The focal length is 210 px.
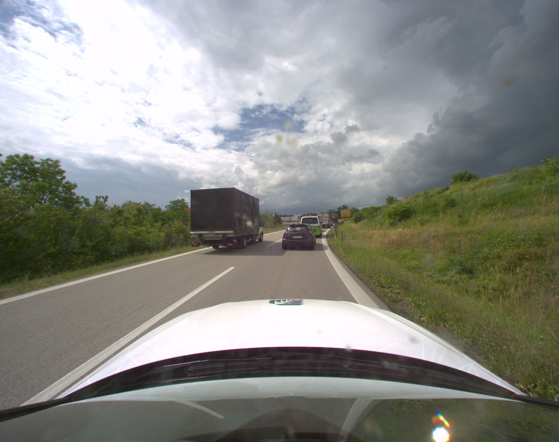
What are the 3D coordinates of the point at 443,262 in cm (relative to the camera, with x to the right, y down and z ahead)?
(524, 140, 687)

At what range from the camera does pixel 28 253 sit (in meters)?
9.20

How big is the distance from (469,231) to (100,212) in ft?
69.6

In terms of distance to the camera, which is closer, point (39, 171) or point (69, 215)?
point (69, 215)

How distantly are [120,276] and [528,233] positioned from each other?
38.7ft

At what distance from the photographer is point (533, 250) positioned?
543cm

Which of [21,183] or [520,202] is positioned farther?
[21,183]

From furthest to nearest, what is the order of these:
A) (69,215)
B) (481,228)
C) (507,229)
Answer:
(69,215) > (481,228) > (507,229)

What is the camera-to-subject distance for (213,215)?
10.0 m

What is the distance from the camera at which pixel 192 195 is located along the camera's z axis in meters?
10.2

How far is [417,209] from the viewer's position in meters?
22.2

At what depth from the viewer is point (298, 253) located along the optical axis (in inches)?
391

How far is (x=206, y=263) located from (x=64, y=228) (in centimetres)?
891

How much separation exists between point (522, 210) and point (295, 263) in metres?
13.2

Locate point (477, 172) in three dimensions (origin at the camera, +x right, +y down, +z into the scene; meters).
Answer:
(38.53, -9.28, 41.45)

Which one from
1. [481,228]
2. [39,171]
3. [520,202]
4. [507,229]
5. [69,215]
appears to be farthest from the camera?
[39,171]

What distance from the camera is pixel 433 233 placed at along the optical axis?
9.78 meters

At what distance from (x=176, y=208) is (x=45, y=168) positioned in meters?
57.6

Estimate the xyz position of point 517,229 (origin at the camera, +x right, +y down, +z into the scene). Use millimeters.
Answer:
(7498, 290, 6685)

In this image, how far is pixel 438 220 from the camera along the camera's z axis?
16259 mm

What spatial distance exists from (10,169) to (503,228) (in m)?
25.9

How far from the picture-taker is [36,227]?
952 cm
